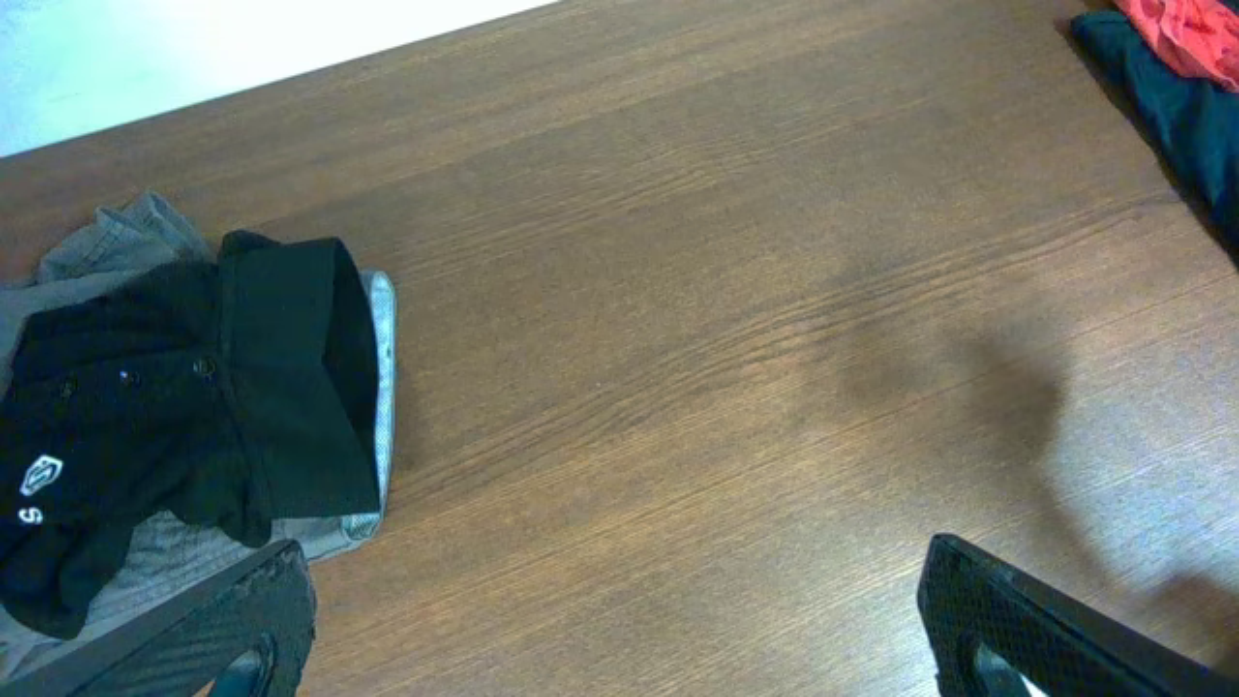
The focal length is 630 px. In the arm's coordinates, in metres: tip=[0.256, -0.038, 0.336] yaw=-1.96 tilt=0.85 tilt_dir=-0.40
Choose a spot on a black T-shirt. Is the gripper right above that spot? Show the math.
Black T-shirt: at (196, 409)
Going straight down, the gripper lands at: (611, 601)
Error right in the picture ≈ -0.244 m
Error up in the picture ≈ 0.101 m
Picture right, in the arm's axes = (cos(yaw), sin(yaw)) = (cos(-1.96), sin(-1.96)) = (-0.379, -0.925)
Picture up, in the arm's axes = (-sin(yaw), cos(yaw)) = (0.925, -0.379)
Move = error right × picture right + error up × picture up = -0.244 × (-0.379, -0.925) + 0.101 × (0.925, -0.379) = (0.186, 0.187) m
New position = tip + move = (0.256, -0.038) + (0.186, 0.187) = (0.442, 0.149) m
Distance to move = √(0.186² + 0.187²) = 0.264 m
Lined up (within 0.02 m)? 0.264 ≥ 0.02, so no
